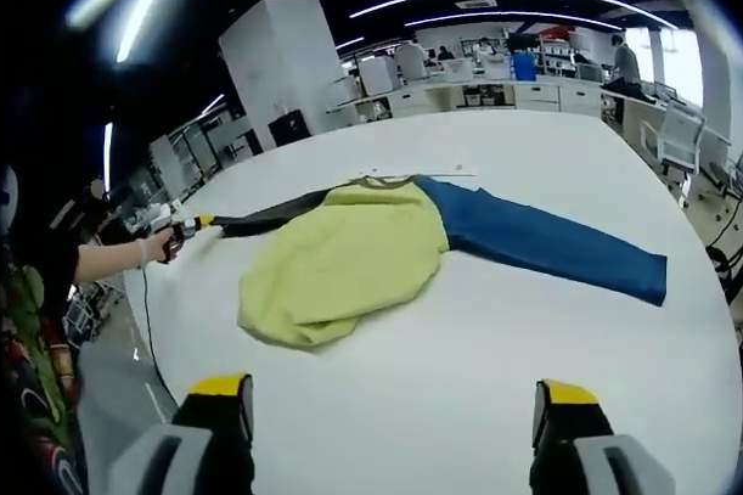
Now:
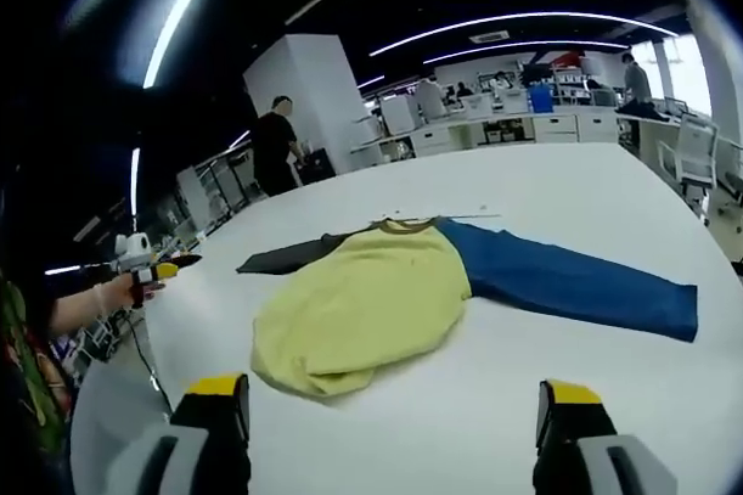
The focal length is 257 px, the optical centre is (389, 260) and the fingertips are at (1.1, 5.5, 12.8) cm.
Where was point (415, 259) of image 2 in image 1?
[395, 214]
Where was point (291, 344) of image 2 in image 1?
[276, 298]
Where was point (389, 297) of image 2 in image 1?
[371, 249]
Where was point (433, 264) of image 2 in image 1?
[412, 219]
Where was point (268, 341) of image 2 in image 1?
[254, 297]
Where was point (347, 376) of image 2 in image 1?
[332, 324]
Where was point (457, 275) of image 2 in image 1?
[436, 230]
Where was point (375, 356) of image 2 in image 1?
[358, 305]
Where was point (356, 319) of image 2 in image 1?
[339, 271]
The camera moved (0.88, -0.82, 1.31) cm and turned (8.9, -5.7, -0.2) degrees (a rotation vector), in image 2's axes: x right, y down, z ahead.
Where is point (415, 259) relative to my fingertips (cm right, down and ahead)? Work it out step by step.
Same point in image 1: (395, 214)
Lens distortion: small
Corrected for the turn = (395, 214) rotated by (-8.9, 5.7, 0.2) degrees = (421, 254)
Parallax in x = 421 - 415 = 6 px, too small to triangulate
Depth ≈ 38.6 cm
Right of the camera = (x - centre x) · depth / focal length = (415 - 389) · 38.6 / 257 = 3.9 cm
Down from the camera = (y - centre y) · depth / focal length = (259 - 260) · 38.6 / 257 = -0.2 cm
Offset = (right, down, depth) - fingertips = (3.9, -0.2, 38.6) - (1.1, 5.5, 12.8) = (2.8, -5.7, 25.8) cm
Between the fingers? no
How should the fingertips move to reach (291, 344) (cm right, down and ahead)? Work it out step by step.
Same point in image 1: (276, 298)
Lens distortion: small
Corrected for the turn = (276, 298) rotated by (-8.9, 5.7, 0.2) degrees = (302, 337)
Parallax in x = 302 - 291 = 11 px
Pixels from centre = 302 - 389 = -87 px
Depth = (focal length · move right - pixels from centre · move ahead) / parallax = (257 · 0.88 - (-87) · 1.31) / 11 = (226.16 - (-113.97)) / 11 = 340.13 / 11 = 30.9 cm
Right of the camera ≈ -13.0 cm
Down from the camera ≈ 11.1 cm
Offset = (right, down, depth) - fingertips = (-13.0, 11.1, 30.9) - (1.1, 5.5, 12.8) = (-14.1, 5.6, 18.1) cm
Between the fingers? no
